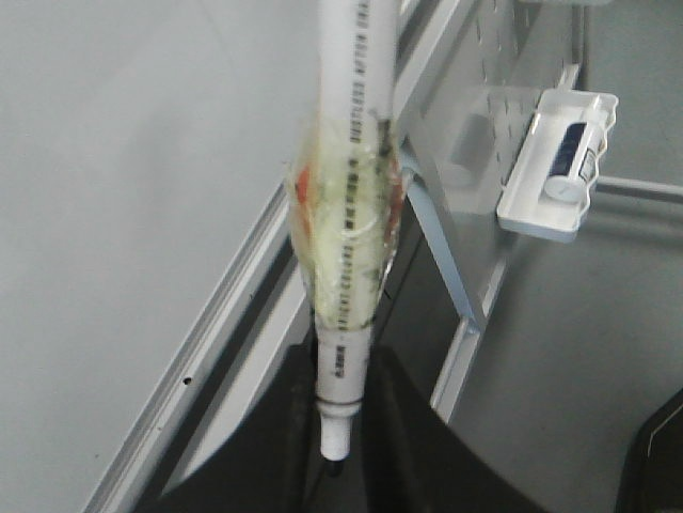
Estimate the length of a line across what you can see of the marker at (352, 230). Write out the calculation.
Actual size ≈ 2.1 cm
Opposite edges: (291, 230), (398, 230)
Apparent size = 398 - 291 = 107 px
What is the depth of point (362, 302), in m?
0.095
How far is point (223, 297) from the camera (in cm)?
21.3
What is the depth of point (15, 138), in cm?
13.5
